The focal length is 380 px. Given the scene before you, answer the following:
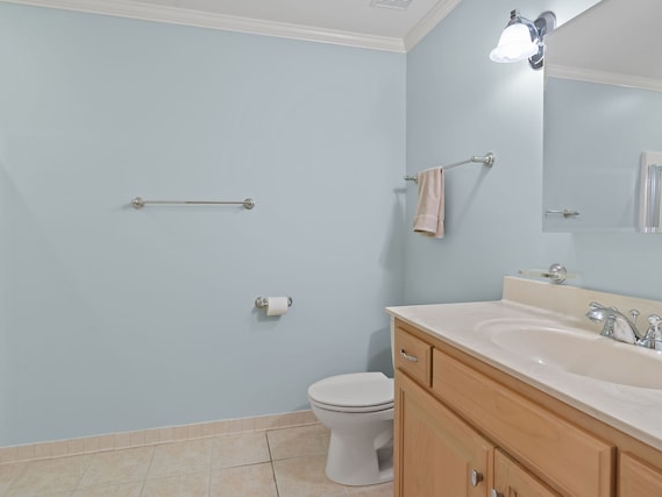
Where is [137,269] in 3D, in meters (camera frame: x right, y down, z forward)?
(-1.01, 0.11, 1.94)

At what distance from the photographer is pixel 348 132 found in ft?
7.34

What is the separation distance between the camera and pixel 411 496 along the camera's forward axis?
1227mm

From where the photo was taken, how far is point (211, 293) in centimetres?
205

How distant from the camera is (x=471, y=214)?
174 cm

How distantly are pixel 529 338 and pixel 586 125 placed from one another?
0.68 meters

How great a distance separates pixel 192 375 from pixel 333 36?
2047mm

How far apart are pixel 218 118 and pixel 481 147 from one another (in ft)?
4.38

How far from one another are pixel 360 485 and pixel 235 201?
58.9 inches

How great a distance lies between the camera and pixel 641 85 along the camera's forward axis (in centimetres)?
106

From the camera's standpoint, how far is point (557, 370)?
79 cm

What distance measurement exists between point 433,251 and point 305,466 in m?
1.24

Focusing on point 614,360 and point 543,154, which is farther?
point 543,154

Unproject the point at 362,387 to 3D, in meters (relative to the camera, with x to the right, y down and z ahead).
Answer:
(0.15, 0.67, 1.86)

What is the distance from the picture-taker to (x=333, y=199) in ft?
7.33

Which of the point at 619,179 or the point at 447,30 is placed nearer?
the point at 619,179

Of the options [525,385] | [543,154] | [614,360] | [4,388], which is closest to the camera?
[525,385]

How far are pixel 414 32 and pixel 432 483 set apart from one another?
85.9 inches

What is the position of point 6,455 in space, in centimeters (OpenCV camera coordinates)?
(-157, 100, 178)

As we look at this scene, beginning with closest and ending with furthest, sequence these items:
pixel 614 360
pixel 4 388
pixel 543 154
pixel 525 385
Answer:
1. pixel 525 385
2. pixel 614 360
3. pixel 543 154
4. pixel 4 388

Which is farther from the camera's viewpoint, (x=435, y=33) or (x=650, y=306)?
(x=435, y=33)

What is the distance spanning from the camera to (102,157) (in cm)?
187

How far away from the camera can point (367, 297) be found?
2.32 m
